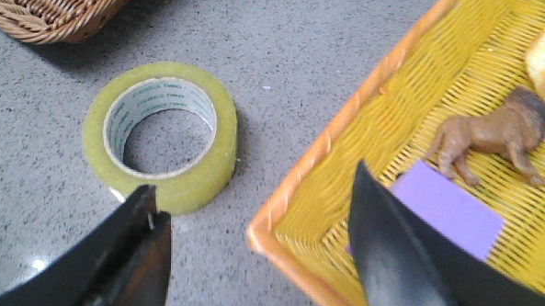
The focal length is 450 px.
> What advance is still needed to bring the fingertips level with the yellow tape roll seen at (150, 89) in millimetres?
Approx. 234 mm
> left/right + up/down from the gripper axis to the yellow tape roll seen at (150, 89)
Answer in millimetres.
Left: 81 mm and down: 53 mm
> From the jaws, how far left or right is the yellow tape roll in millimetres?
Left: 81 mm
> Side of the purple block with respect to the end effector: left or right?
Right
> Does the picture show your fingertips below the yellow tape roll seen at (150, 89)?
Yes
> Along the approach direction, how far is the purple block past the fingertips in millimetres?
Approx. 128 mm
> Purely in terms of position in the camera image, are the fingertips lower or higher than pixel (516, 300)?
Higher
